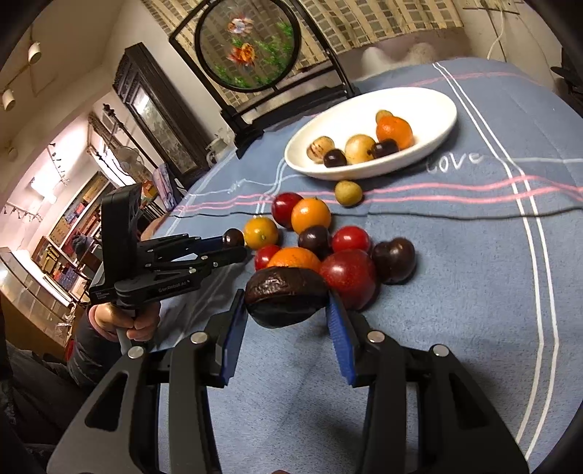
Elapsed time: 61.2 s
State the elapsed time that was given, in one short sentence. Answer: The elapsed time is 61.2 s.
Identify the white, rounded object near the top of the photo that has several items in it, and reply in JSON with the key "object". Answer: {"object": "bowl"}
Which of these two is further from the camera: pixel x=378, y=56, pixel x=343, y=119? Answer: Pixel x=378, y=56.
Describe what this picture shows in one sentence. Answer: A tilted indoor view shows a pile of shiny red, orange and dark round fruits on a blue-grey surface, with a white dish holding more of them behind, a hand gripping a black device at the left and black gripper fingers in the foreground.
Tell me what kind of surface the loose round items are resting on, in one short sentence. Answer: They are resting on a blue-grey surface with pale and pink lines across it.
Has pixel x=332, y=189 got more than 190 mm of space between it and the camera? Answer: Yes.
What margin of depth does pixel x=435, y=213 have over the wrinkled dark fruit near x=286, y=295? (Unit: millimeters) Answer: ~53 mm.
